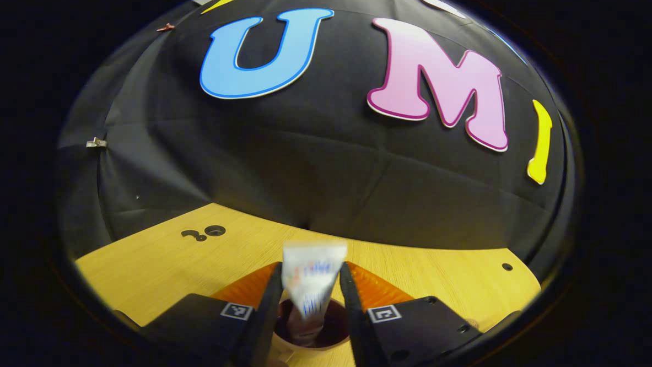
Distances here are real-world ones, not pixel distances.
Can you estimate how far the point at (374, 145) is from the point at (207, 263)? About 394 millimeters
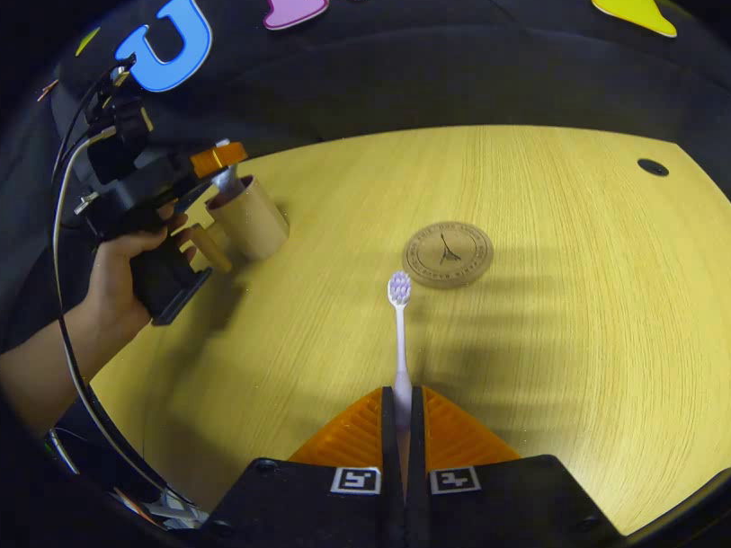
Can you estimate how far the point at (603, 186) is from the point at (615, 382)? About 285 millimeters
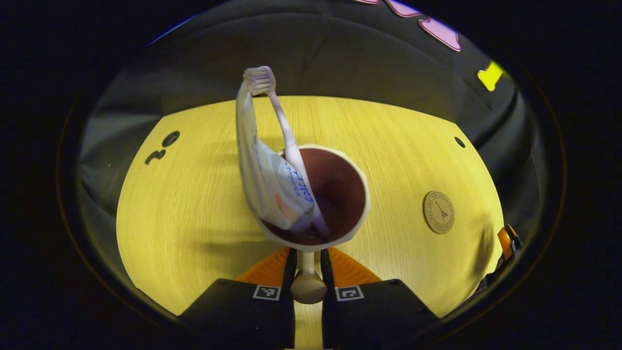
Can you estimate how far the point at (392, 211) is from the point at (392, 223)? About 21 millimeters
